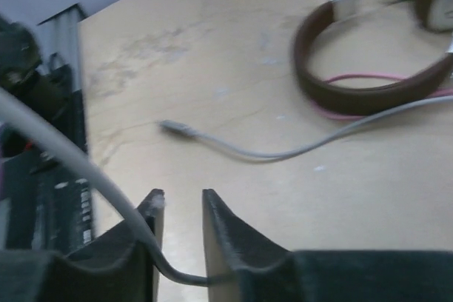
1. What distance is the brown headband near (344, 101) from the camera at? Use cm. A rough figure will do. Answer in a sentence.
The scene depth at the brown headband near (344, 101) is 29 centimetres.
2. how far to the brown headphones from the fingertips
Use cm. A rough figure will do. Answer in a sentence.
Measured at the fingertips, my distance to the brown headphones is 31 centimetres.
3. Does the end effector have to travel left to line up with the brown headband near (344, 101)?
no
